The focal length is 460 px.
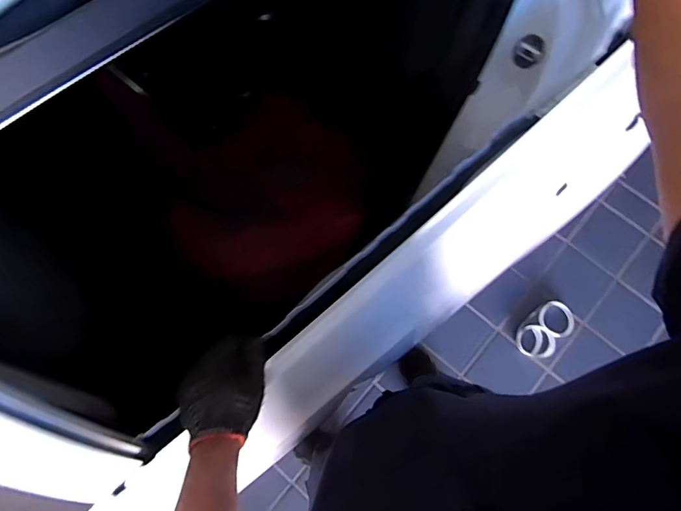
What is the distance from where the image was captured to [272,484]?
1.465m

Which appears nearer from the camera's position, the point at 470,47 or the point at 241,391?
the point at 241,391

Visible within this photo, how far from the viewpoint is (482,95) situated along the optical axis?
0.903 meters

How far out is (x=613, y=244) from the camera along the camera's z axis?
1.543 metres

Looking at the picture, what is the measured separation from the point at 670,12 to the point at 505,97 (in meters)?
0.596

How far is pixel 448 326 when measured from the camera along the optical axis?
1.580 meters

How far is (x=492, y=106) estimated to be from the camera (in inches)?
36.15

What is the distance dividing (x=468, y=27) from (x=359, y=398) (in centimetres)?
111.4

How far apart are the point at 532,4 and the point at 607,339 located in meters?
1.196

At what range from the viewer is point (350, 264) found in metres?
0.625

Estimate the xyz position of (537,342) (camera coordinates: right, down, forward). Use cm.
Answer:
(67.4, 29.9, 155.5)

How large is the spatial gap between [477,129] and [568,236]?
91.3cm

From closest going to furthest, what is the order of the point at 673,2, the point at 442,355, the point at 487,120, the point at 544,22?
1. the point at 673,2
2. the point at 544,22
3. the point at 487,120
4. the point at 442,355

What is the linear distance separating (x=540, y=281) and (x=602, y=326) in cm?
24.7

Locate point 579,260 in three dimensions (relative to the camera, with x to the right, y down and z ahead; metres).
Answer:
(0.856, 0.017, 1.628)

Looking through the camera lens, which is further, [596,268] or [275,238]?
[596,268]

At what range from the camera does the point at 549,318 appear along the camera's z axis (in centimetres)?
156.9

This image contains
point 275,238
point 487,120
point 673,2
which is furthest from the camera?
point 275,238

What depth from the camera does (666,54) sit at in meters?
0.352

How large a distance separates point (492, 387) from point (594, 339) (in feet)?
1.275

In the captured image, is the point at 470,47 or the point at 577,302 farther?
the point at 577,302

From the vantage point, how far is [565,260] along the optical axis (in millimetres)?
1630

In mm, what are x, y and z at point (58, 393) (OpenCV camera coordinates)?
(-354, 173, 572)
